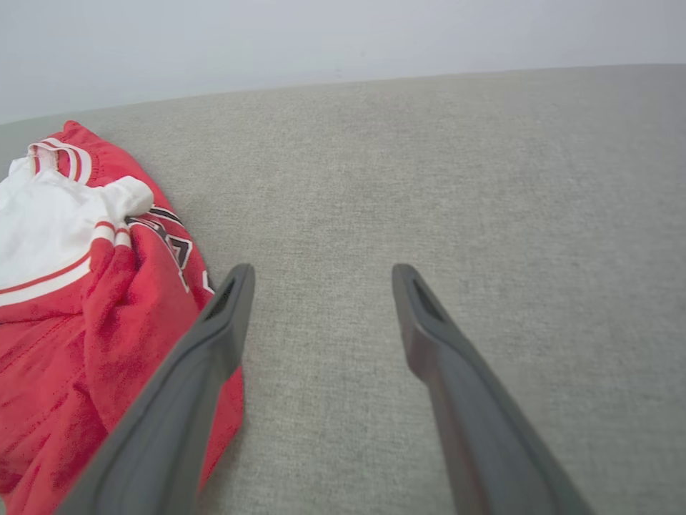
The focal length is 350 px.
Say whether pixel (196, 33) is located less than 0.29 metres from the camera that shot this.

No.

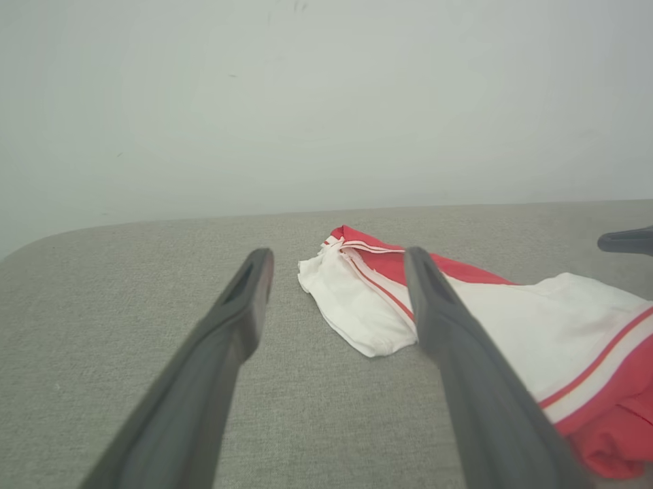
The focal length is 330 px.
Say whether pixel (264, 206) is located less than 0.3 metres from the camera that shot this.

No.

